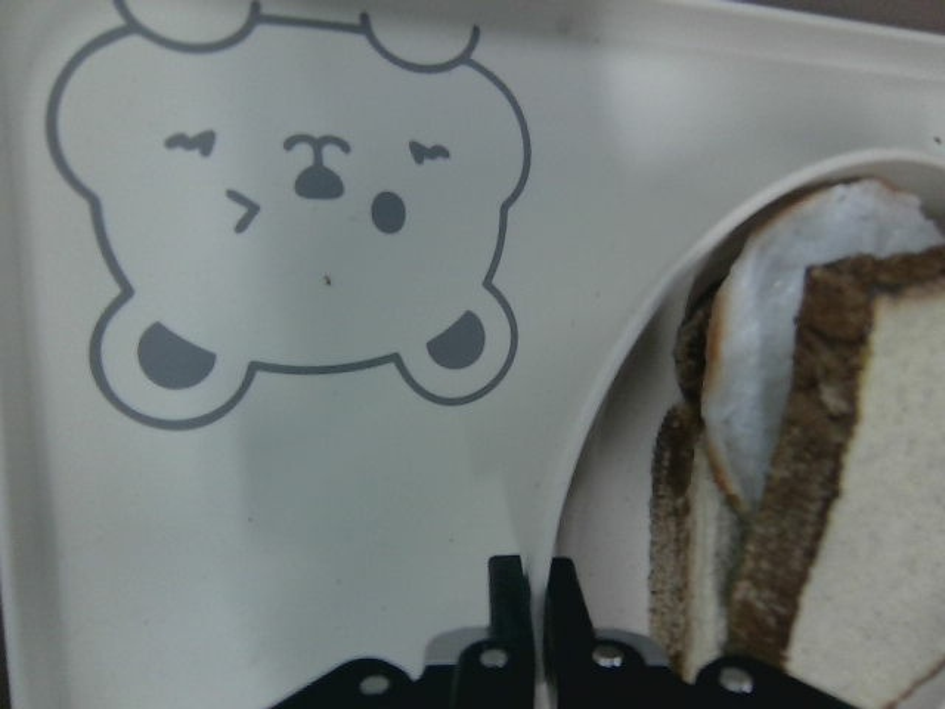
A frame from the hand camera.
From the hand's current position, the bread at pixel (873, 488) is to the right.
